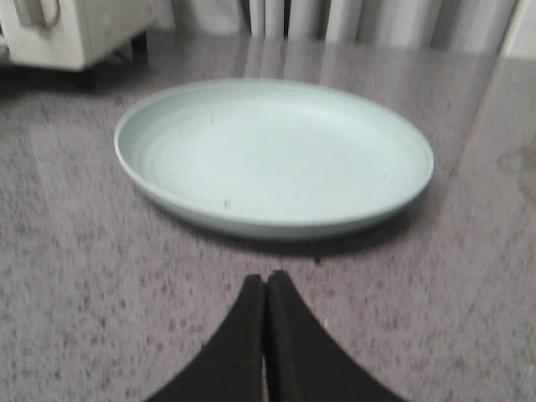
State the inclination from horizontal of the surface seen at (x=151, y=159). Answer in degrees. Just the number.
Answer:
22
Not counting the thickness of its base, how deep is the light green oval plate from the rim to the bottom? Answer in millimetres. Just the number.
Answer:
23
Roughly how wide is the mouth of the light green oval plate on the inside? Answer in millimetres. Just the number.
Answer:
192
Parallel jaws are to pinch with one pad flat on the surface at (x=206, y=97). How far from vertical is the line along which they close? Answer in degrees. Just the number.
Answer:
58
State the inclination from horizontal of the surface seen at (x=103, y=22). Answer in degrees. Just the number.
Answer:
90
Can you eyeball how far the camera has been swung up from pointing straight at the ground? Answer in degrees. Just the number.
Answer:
55
